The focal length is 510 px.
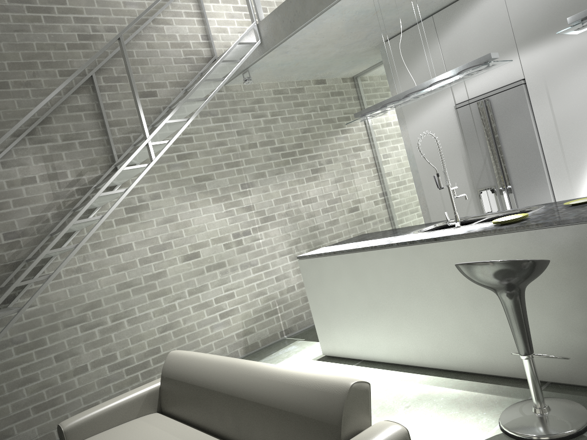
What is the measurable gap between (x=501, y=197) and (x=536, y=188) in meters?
0.35

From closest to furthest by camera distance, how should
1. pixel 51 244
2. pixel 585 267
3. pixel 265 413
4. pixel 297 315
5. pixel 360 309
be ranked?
pixel 265 413 < pixel 585 267 < pixel 51 244 < pixel 360 309 < pixel 297 315

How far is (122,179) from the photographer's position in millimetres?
4642

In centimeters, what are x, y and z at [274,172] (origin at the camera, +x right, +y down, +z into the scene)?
(-22, -57, 610)

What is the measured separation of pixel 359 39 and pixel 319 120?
1390mm

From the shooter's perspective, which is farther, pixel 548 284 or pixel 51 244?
pixel 51 244

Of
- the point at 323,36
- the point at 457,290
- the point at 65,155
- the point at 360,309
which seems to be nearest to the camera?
the point at 457,290

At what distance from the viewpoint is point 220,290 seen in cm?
547

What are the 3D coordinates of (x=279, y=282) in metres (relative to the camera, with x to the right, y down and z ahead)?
(-0.16, 0.72, 5.92)

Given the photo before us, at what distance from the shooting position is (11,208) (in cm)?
440

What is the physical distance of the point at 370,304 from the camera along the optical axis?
4117 millimetres

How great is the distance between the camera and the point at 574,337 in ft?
9.41

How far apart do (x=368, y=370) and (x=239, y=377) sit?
1.84m

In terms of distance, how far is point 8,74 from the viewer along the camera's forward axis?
14.9 ft

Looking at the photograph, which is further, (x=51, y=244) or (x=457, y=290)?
(x=51, y=244)

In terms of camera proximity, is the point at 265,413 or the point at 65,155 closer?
the point at 265,413

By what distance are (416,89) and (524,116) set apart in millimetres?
1292

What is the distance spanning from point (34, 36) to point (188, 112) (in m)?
1.53

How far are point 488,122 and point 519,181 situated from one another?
0.64 m

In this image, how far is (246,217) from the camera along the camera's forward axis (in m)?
5.78

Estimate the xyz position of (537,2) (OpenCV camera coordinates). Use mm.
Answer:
(2123, -1898, 4425)

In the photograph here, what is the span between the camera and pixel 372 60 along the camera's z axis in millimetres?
6507

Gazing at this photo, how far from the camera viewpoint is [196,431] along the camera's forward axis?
2.73 m
